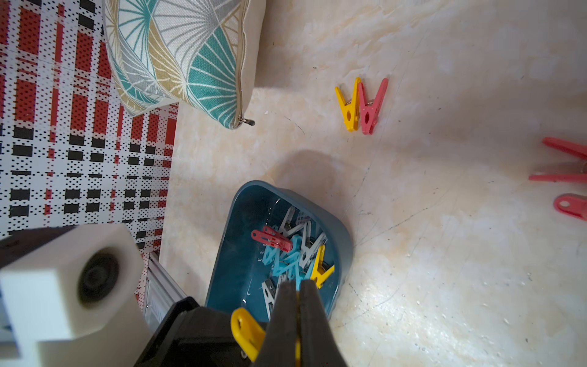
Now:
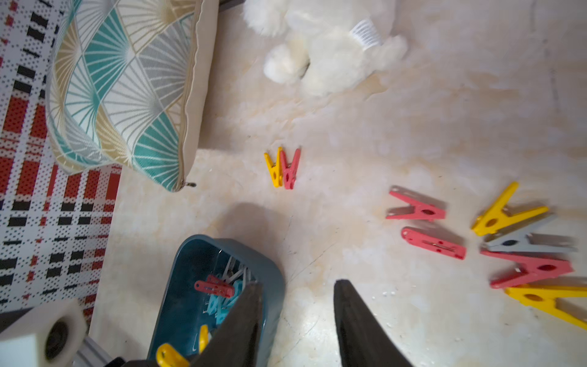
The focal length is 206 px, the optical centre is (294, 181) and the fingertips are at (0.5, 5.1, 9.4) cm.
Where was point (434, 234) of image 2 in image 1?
out of view
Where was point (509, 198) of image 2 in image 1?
out of view
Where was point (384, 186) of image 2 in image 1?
[532, 130]
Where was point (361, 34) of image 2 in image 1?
out of view
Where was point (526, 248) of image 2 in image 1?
out of view
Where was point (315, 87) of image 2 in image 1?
out of view
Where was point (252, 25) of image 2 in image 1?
out of view
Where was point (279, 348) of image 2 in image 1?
[341, 313]
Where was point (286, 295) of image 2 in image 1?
[353, 259]
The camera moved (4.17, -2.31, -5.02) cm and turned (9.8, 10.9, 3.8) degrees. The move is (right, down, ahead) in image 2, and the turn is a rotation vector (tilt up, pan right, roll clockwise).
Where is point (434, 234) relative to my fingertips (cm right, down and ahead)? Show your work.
Same point in image 1: out of view, so can't triangulate
Depth by eye ≈ 21.9 cm
Right of the camera ≈ 14.9 cm
Down from the camera ≈ 5.3 cm
From the fingertips = (right, down, depth) - fingertips = (14.9, 5.3, 21.9) - (0.5, 5.1, 9.4) = (14.4, 0.2, 12.5) cm
Between the fingers? no
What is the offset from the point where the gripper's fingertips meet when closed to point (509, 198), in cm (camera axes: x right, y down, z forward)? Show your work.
Same point in image 1: out of view, so can't triangulate
Depth by eye ≈ 19.8 cm
Right of the camera = (x - centre x) · depth / focal length = (509 - 294) · 19.8 / 206 = 20.7 cm
Down from the camera = (y - centre y) · depth / focal length = (198 - 181) · 19.8 / 206 = 1.6 cm
From the fingertips = (right, down, depth) - fingertips = (20.7, 1.6, 19.8) - (0.5, 5.1, 9.4) = (20.2, -3.5, 10.4) cm
Between the fingers? no
